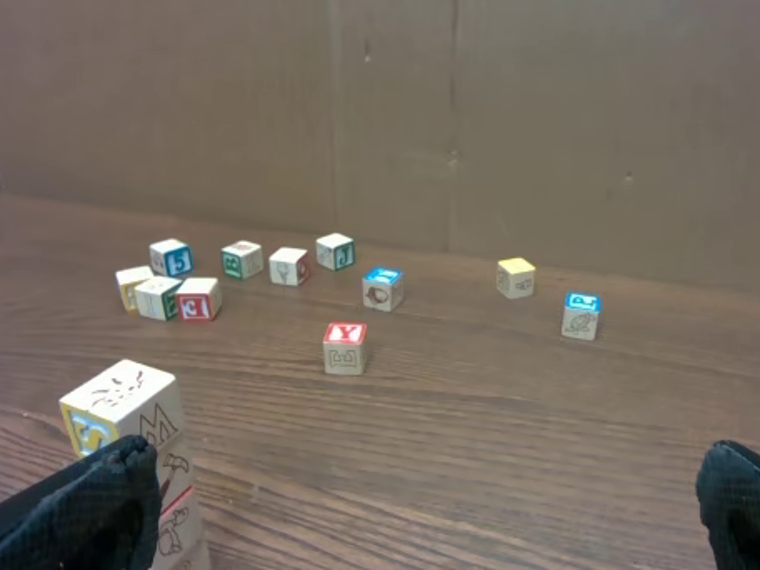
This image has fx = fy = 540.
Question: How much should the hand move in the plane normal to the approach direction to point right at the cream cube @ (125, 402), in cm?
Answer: 12.4 centimetres left / 6.4 centimetres down

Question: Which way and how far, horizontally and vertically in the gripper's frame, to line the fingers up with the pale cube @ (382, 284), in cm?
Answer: 5.8 centimetres left / 15.4 centimetres down

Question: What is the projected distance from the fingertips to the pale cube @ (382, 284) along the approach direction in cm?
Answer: around 38.3 centimetres

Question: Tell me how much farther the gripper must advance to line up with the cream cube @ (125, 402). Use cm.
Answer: around 9.7 centimetres

